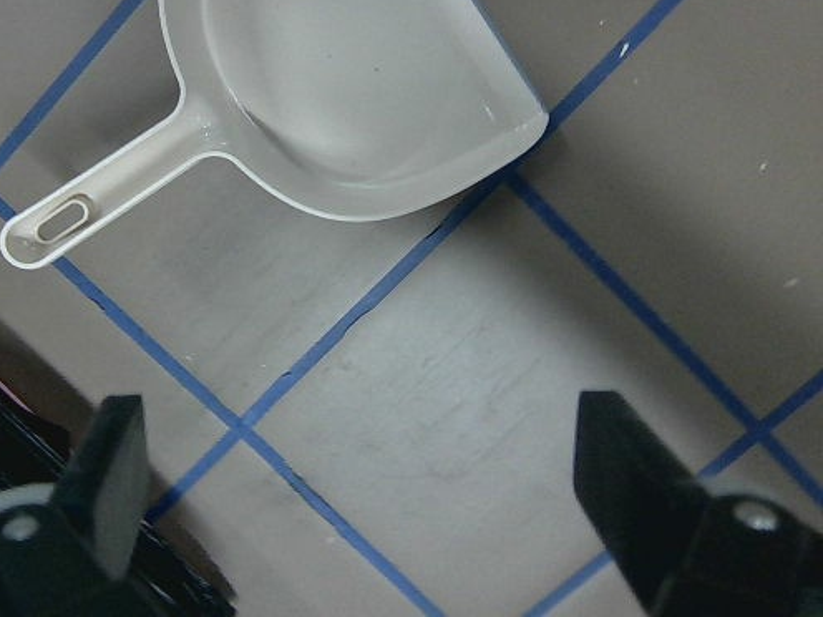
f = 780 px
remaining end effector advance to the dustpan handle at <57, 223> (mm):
260
